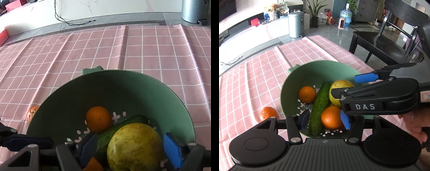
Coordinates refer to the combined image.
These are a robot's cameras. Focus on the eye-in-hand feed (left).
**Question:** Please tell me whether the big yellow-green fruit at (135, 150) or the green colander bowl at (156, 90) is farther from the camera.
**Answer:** green colander bowl

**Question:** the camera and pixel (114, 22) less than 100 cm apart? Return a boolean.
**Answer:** False

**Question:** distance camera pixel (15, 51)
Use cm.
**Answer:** 56.1

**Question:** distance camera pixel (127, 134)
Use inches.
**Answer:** 5.8

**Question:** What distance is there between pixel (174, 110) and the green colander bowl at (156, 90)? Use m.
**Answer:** 0.037

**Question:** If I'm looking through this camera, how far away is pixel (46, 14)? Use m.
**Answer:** 1.659

